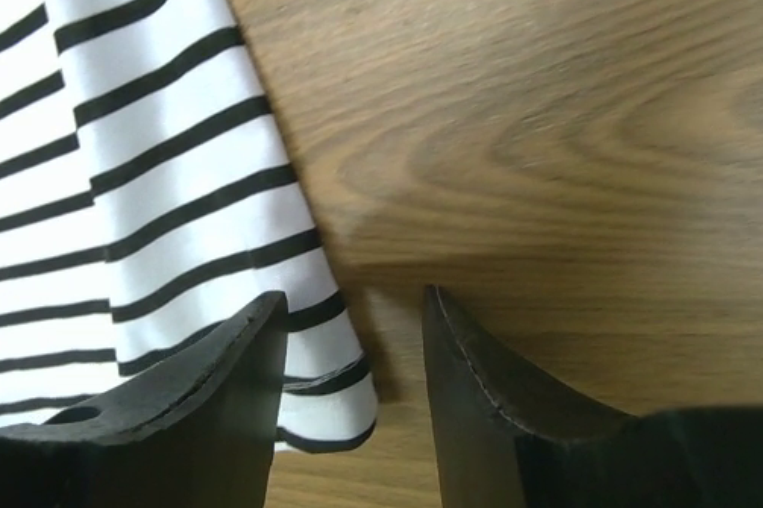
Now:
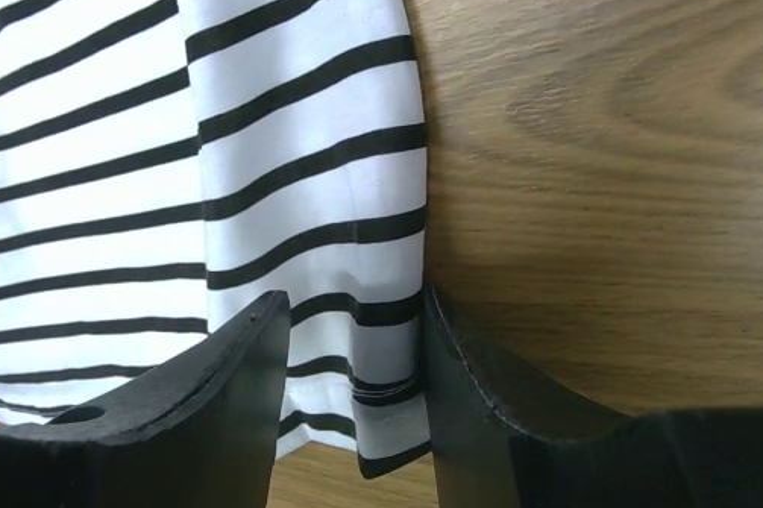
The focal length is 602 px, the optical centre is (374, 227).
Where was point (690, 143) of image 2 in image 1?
[484, 194]
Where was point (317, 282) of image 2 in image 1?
[211, 310]
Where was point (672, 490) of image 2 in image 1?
on the gripper
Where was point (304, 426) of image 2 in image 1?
hidden
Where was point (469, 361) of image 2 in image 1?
on the gripper
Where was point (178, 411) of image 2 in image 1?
on the gripper
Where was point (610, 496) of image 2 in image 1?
on the gripper
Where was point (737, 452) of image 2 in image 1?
on the gripper
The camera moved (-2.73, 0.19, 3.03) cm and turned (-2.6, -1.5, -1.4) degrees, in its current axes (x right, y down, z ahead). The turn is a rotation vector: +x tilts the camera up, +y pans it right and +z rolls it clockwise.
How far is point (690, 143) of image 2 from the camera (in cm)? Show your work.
In image 1: (484, 194)
Lens distortion: small
Corrected for the turn = (484, 194) rotated by (2.6, 1.5, 1.4) degrees = (502, 169)
Parallax in x = 502 - 690 = -188 px
Pixels from centre = 502 - 374 = 128 px
Depth = (focal length × move right - pixels from centre × move ahead) / parallax = (602 × (-2.73) - 128 × 3.03) / (-188) = (-1643.46 - 387.84) / (-188) = -2031.3 / (-188) = 10.8 cm
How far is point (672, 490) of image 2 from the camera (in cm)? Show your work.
In image 1: it moves with the camera, so can't triangulate
Estimated depth ≈ 3.1 cm
